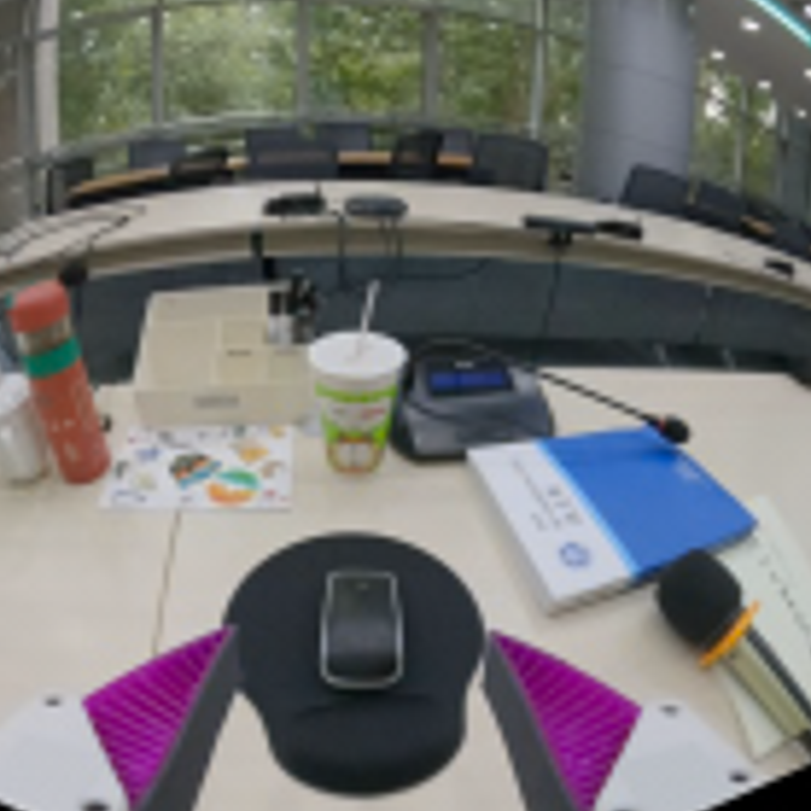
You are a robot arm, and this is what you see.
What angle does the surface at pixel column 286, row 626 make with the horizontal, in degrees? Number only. 2
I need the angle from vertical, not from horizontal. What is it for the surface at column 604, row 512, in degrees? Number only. 89
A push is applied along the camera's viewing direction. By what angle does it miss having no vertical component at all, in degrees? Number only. 33
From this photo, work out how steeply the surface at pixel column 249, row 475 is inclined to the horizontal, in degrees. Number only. 1
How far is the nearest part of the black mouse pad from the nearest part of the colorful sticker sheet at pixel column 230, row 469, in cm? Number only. 6.7
